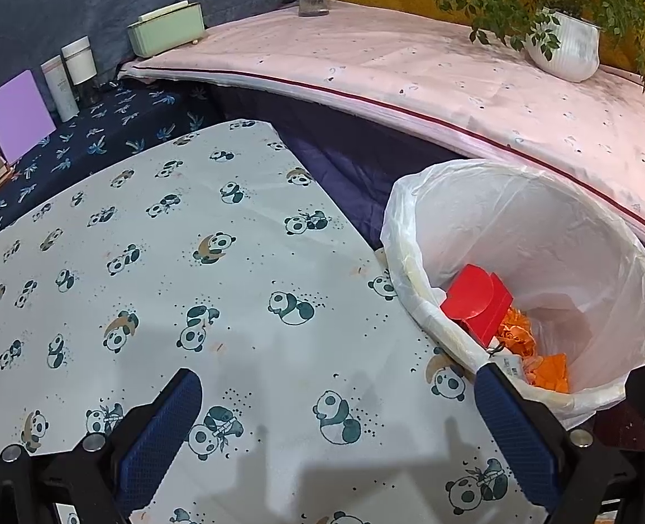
[request] How much more distant from the viewpoint is the spot at pixel column 544, row 358 than the spot at pixel column 90, row 280? (in inches) Round it. Format: JSON
[reply] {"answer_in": 2}
[request] does the camera sit more than 30 in from the spot at pixel column 190, row 137
Format: JSON
[reply] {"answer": false}
[request] The spot at pixel column 446, row 136 is further than the spot at pixel column 155, row 284 by how much? (in inches) Round it. Format: JSON
[reply] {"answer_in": 4}
[request] If I'm looking through this camera, how far away is the spot at pixel column 91, row 257? (in inches) Round it. Format: JSON
[reply] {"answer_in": 11}
